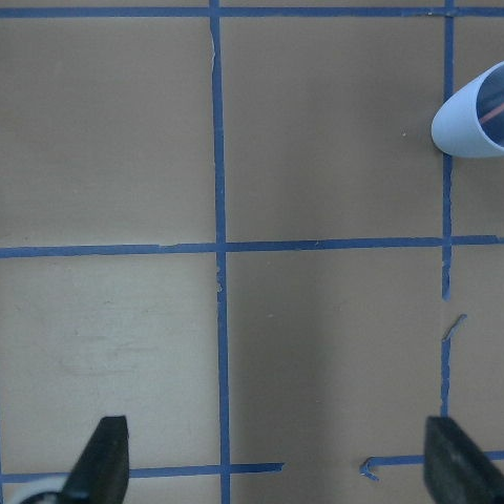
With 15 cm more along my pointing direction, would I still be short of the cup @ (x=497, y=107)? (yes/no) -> yes
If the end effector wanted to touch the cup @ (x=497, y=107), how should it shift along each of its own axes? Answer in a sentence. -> In the tool frame, the offset from the fingertips to the cup @ (x=497, y=107) is 24.1 cm right, 16.5 cm up and 32.6 cm forward.
